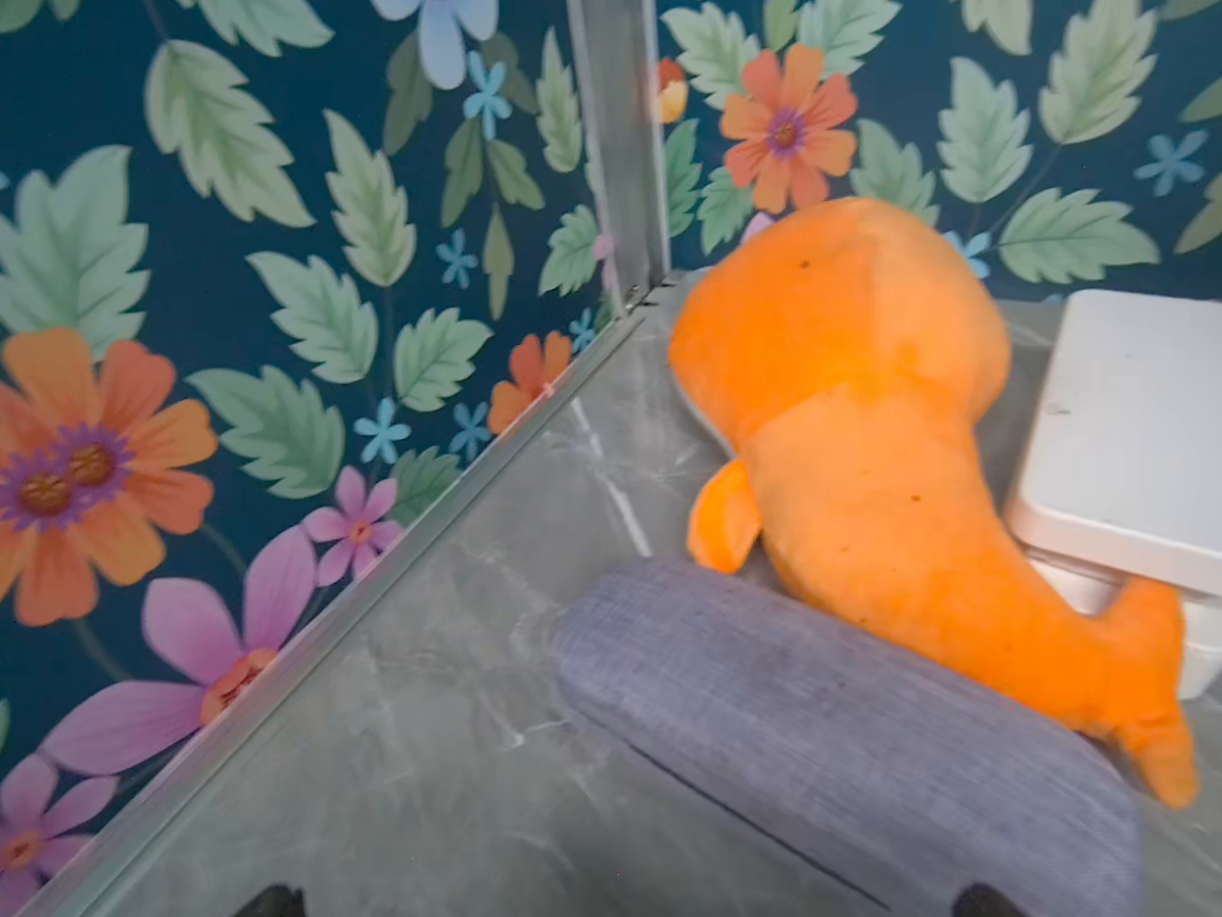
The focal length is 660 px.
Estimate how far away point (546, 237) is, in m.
0.419
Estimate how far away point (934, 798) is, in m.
0.152
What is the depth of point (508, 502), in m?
0.308
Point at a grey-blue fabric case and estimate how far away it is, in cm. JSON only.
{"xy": [902, 775], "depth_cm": 15.6}
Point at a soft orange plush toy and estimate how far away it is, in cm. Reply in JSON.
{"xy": [837, 342], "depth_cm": 22.1}
